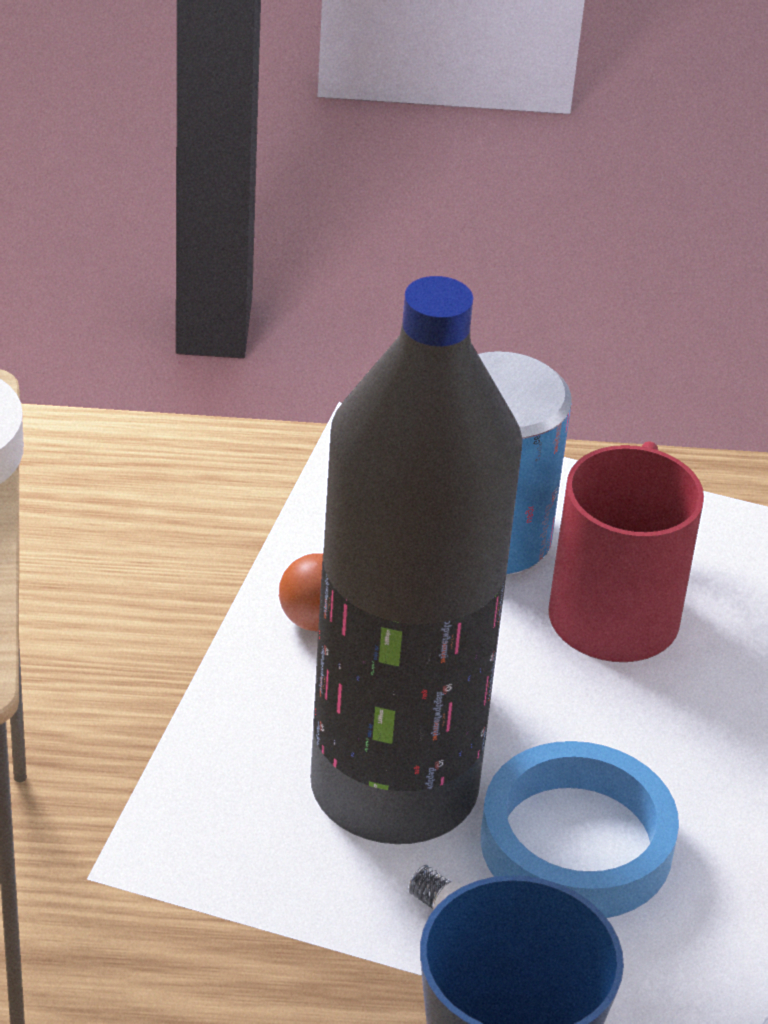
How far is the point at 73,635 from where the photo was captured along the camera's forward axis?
1.342 metres

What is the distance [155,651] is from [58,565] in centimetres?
8.8

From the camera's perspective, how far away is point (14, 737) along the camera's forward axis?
4.064ft

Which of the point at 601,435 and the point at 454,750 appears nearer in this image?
the point at 454,750

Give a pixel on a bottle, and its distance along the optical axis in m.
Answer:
[413,578], 1.122 m

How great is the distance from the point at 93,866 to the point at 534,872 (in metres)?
0.218

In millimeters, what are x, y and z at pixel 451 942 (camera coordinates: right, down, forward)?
(30, 193, 1104)

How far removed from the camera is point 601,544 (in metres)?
1.300

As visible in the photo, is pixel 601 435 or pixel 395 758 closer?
pixel 395 758

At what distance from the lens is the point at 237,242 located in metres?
2.747

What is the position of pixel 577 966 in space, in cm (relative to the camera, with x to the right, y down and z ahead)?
(8.7, 20.5, 110.9)

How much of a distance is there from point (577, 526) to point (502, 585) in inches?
6.02

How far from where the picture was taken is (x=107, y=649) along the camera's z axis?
1336 mm

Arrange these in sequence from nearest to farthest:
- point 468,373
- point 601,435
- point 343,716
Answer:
point 468,373
point 343,716
point 601,435

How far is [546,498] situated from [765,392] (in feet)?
5.083

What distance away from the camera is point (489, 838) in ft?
4.020

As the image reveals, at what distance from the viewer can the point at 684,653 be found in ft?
4.460

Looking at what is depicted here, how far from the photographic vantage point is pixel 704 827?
4.149 ft
